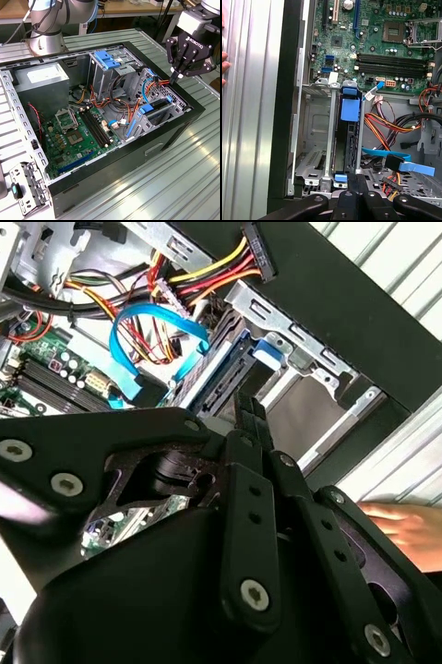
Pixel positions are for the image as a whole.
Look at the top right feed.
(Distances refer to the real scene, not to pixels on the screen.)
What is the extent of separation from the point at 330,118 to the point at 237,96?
0.857 feet

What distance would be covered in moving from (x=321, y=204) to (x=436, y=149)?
0.934 feet

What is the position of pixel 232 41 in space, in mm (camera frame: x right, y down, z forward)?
(-208, -142, 392)

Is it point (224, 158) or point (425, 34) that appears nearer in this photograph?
point (425, 34)

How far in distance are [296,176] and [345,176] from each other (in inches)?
2.37

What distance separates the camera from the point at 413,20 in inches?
13.65

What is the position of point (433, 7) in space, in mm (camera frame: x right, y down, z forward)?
(201, -203, 343)

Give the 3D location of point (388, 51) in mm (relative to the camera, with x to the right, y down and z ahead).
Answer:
(114, -117, 358)

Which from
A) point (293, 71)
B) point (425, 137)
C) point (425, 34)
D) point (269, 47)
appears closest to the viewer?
point (293, 71)

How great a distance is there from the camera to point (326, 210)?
0.10m

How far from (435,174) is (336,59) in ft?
0.93

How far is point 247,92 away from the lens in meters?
0.39

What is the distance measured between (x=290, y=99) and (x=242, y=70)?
24.1cm

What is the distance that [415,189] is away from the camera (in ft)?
0.82

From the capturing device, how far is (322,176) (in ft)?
0.76

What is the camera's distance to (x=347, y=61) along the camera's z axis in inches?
14.22

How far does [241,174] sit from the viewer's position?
1.290ft

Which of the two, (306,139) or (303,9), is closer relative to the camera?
(303,9)

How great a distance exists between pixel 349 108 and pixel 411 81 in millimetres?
194

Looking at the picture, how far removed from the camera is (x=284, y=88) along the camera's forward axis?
0.21m

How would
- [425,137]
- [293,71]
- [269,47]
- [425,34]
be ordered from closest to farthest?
[293,71] < [425,137] < [425,34] < [269,47]

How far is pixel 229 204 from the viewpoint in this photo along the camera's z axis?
394mm

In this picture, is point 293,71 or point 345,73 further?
point 345,73
